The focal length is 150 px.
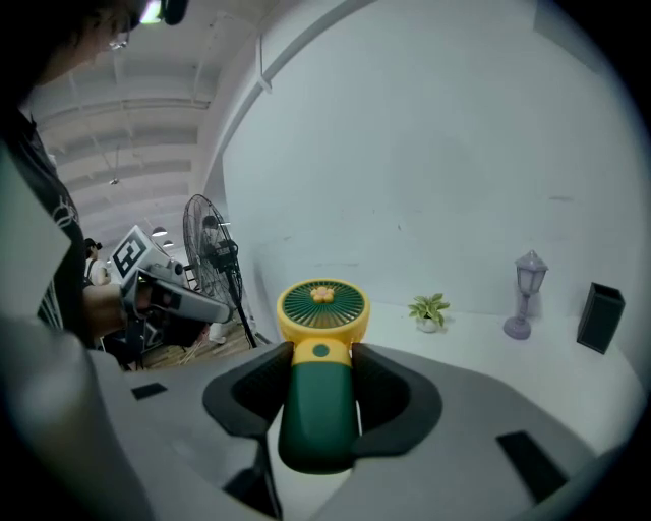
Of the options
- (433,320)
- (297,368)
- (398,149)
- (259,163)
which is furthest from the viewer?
(259,163)

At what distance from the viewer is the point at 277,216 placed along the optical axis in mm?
820

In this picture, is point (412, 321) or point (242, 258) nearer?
point (412, 321)

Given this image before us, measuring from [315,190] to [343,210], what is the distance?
16.0 cm

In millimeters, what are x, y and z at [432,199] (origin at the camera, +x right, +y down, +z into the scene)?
(288, -167, 345)

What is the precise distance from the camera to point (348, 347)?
0.339ft

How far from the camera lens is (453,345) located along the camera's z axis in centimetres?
25.4

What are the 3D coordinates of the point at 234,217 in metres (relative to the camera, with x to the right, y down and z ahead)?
(-0.851, -0.423, 1.292)

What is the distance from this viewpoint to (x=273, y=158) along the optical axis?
738 mm

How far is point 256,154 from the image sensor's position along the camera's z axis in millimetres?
836

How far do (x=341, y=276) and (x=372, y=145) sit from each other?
0.49m

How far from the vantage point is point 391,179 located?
1.330 ft

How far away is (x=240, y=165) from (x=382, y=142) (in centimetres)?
114.1

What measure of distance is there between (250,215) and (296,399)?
1190mm

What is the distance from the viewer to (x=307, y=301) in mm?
123

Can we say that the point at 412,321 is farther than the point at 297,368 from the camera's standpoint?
Yes

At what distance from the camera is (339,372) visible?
0.08 meters
